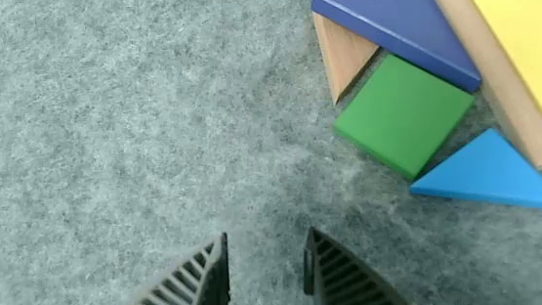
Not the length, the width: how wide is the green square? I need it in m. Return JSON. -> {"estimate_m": 0.032}
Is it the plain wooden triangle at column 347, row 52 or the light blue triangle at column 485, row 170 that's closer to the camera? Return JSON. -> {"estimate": "light blue triangle"}
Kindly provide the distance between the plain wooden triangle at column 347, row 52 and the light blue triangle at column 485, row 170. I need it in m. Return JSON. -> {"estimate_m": 0.063}
